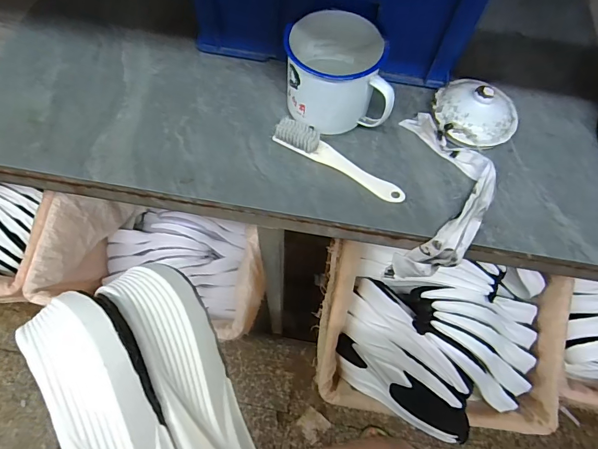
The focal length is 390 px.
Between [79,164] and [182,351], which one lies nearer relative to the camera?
[182,351]

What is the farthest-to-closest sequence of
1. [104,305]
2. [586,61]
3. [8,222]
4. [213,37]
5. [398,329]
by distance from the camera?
[8,222], [398,329], [586,61], [213,37], [104,305]

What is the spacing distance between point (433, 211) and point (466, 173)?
6.7cm

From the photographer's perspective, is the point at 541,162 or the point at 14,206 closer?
the point at 541,162

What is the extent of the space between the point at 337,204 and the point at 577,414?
4.328 feet

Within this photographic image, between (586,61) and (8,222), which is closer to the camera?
(586,61)

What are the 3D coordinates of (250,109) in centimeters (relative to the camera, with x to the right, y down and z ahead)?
(-6.0, -14.1, 48.5)

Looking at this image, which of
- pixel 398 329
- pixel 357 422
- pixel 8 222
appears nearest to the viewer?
pixel 398 329

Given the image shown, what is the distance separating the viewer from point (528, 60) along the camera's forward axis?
0.55 m

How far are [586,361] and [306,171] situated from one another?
80.9cm

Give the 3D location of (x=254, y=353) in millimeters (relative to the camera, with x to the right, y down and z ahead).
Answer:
(-144, 422, 1283)

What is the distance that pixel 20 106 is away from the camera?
18.71 inches

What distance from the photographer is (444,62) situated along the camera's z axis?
484mm

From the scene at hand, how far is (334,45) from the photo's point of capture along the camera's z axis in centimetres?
46.5

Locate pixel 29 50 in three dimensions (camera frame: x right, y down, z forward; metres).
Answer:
(-0.353, -0.228, 0.515)

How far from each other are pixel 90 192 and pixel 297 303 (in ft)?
2.78

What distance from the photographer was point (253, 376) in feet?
4.13

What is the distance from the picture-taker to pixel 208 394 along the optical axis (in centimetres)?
21.5

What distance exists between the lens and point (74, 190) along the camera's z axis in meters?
0.45

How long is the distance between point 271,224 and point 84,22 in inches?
15.71

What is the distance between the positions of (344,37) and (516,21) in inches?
12.77

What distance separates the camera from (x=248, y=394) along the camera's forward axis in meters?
1.24

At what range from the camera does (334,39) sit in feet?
1.49
